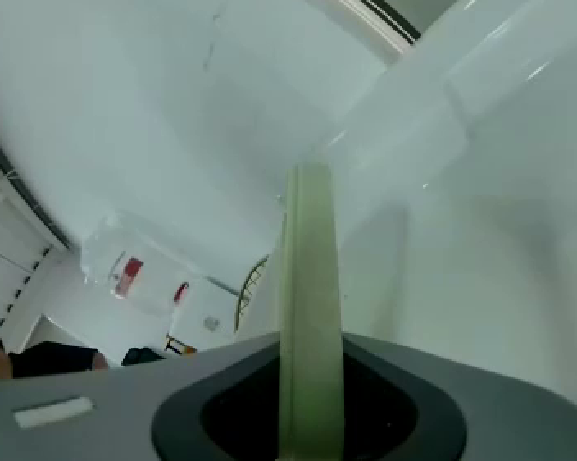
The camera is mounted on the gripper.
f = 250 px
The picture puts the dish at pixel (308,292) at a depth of 9.6 cm.
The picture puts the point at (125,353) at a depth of 266.8 cm.
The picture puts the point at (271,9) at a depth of 20.3 cm.
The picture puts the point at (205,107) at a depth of 34.2 cm.
